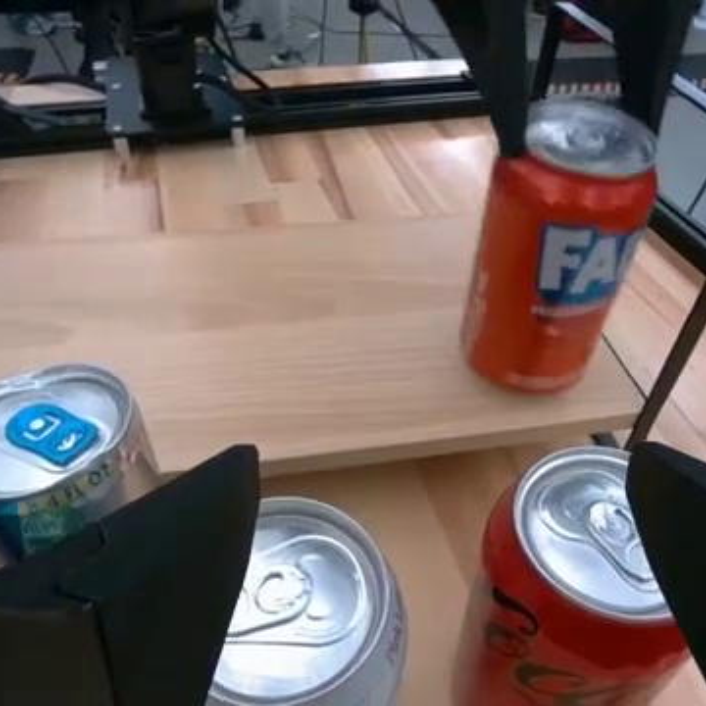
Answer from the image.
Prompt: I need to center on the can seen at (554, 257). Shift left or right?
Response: right

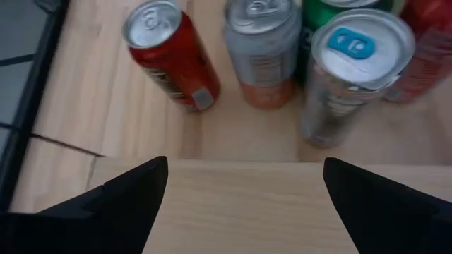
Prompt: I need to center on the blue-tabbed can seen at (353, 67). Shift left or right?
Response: right

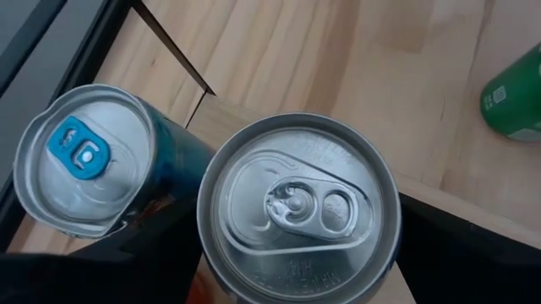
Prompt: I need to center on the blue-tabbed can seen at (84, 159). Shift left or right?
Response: left

